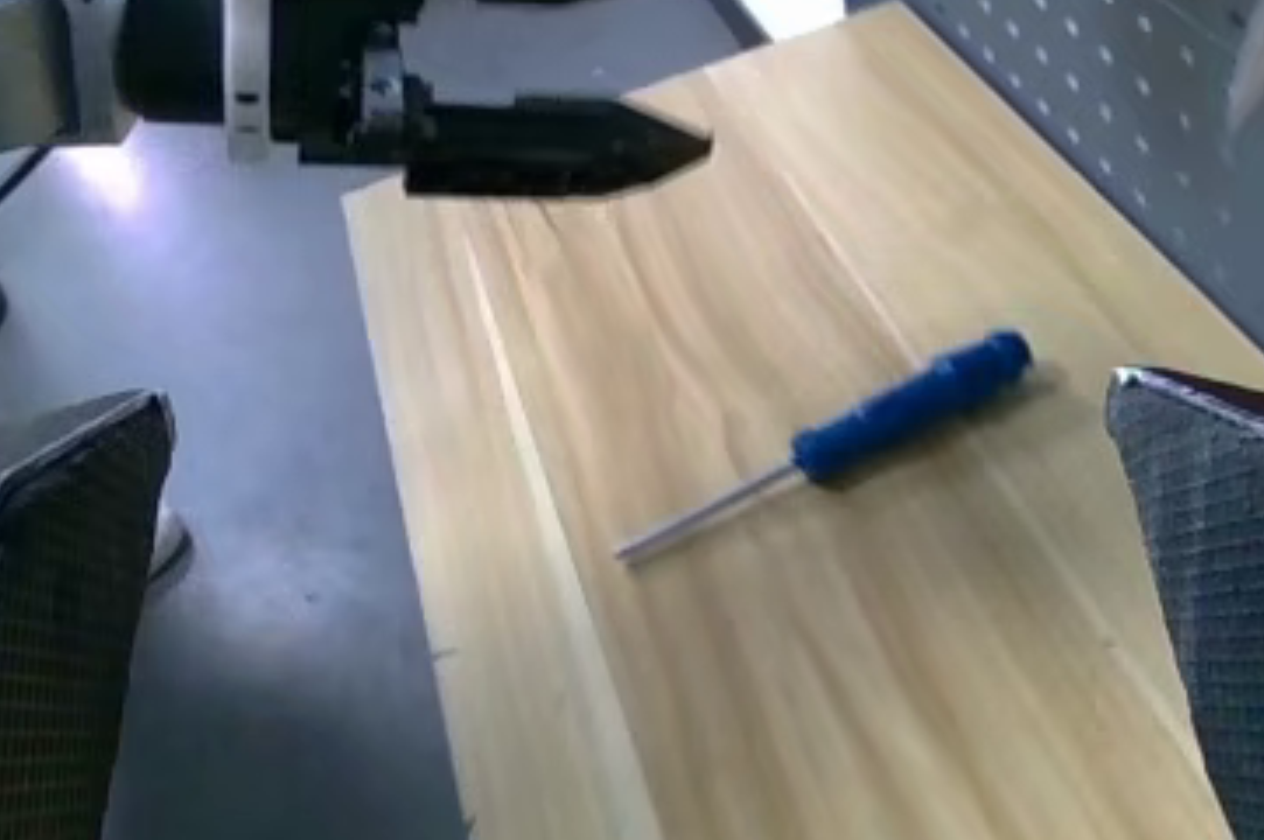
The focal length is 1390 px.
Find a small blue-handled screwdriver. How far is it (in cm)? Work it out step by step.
Pixel: (982, 372)
Edges: (624, 559), (1027, 347)
Apparent size = sqrt((1027 - 624)^2 + (559 - 347)^2) = 455 px
Real size: about 15.3 cm
Depth = focal length * real size / apparent size = 1390 * 15.3 / 455 = 46.7 cm
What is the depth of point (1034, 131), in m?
0.571
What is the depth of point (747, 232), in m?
0.570
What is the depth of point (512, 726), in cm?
42.7
